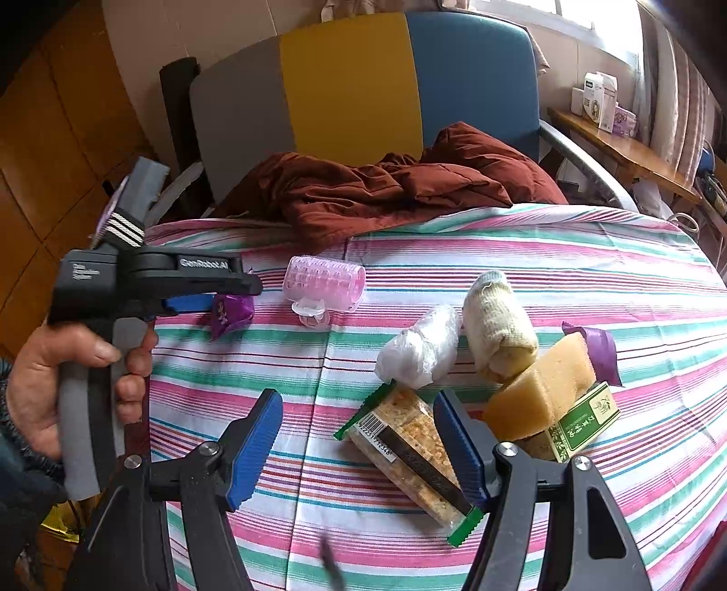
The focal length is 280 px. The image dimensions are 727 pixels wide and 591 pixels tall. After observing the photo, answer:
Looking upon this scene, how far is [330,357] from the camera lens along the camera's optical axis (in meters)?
0.22

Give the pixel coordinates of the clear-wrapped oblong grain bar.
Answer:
(411, 454)

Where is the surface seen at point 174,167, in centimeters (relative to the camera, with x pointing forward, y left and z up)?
(105.8, 94.4, 77.2)

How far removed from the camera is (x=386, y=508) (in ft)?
0.48

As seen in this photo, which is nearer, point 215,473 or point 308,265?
point 215,473

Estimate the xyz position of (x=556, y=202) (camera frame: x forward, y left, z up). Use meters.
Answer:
(0.381, -0.363, 0.209)

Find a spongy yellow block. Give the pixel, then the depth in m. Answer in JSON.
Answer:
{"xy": [540, 388], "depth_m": 0.117}

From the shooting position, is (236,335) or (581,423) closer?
(581,423)

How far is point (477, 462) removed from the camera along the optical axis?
0.07 meters

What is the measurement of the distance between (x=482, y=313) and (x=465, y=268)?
9.9 cm

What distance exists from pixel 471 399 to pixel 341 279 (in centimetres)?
13.7

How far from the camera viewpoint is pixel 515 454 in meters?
0.07

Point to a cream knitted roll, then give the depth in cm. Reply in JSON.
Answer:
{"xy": [497, 329], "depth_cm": 15.1}

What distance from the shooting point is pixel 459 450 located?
8.3 centimetres

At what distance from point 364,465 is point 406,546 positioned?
0.06m

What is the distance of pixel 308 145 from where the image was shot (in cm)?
72.1

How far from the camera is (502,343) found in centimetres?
14.6

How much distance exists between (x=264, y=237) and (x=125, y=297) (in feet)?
0.79

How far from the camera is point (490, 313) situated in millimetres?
163

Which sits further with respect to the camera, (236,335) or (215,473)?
(236,335)
